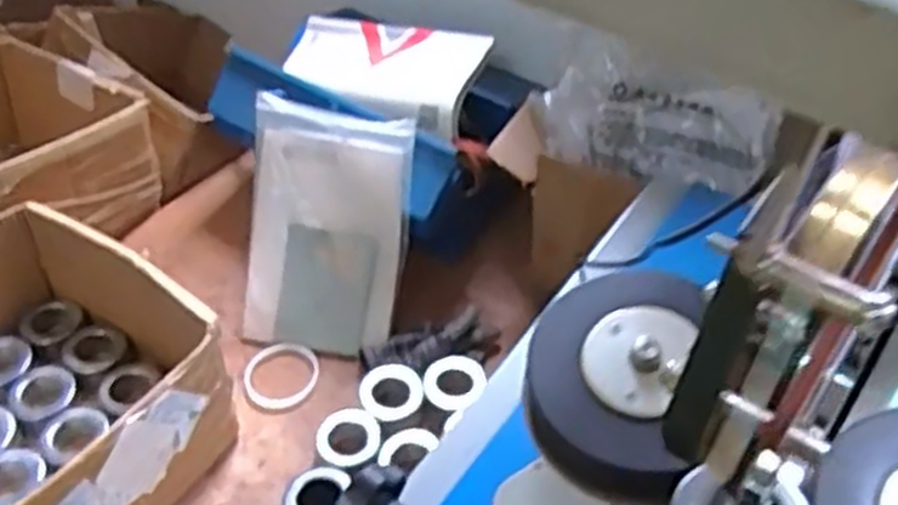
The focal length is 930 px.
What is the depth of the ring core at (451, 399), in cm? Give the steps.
Opposite edges: (422, 383), (486, 383)
Actual span ≈ 7.1 cm
Span in the image = 486 − 422 = 64 px
Distance = focal length × actual span / span in the image = 930 × 7.1 / 64 = 103.2 cm
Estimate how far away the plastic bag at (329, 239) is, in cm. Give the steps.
Opposite edges: (336, 112), (316, 351)
Actual span ≈ 27.9 cm
Span in the image = √((336 − 316)² + (351 − 112)²) = 240 px
Distance = focal length × actual span / span in the image = 930 × 27.9 / 240 = 108.1 cm
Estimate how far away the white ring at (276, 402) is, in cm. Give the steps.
Opposite edges: (242, 376), (319, 376)
Actual span ≈ 8.9 cm
Span in the image = 319 − 242 = 77 px
Distance = focal length × actual span / span in the image = 930 × 8.9 / 77 = 107.5 cm
